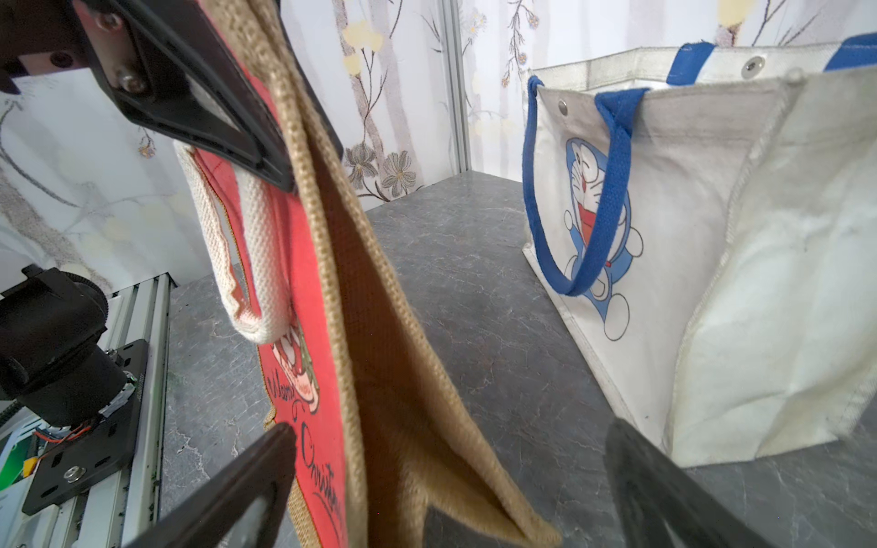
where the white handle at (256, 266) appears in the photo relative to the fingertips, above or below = Above.
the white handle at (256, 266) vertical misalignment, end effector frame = 1.2 inches up.
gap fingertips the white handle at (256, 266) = 4.0 inches.
